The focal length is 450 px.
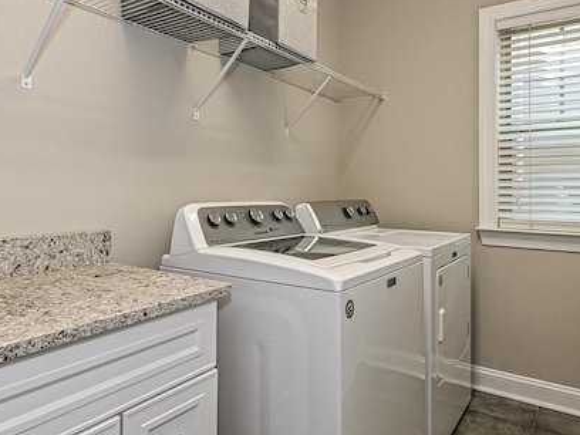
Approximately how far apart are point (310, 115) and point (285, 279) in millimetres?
1591

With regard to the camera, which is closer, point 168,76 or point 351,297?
point 351,297

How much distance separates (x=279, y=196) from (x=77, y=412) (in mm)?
1702

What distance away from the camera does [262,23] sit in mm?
1829

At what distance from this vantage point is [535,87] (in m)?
2.46

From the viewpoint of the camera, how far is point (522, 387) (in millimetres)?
2550

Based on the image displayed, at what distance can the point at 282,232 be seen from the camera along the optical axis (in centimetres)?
198

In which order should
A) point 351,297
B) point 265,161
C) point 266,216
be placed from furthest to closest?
point 265,161 > point 266,216 > point 351,297

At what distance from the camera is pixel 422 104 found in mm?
2756

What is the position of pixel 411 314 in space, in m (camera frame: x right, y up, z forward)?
(0.43, -0.35, 1.65)

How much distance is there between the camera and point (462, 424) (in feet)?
7.59

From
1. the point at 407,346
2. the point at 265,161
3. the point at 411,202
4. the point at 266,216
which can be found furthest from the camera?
the point at 411,202

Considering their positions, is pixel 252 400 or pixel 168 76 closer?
pixel 252 400

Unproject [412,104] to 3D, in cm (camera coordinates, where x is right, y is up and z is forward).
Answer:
(75, 70, 279)

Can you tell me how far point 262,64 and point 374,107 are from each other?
1.06 m

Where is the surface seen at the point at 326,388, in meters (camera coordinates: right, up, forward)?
(0.10, -0.47, 1.26)

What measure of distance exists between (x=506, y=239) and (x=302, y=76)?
4.71 ft

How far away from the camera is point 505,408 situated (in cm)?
247

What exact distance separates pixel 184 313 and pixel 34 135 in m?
0.75

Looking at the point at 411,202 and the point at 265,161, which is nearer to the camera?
the point at 265,161

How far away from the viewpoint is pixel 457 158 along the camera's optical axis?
2.66m

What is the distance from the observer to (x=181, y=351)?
1070mm

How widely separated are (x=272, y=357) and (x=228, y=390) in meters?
0.22
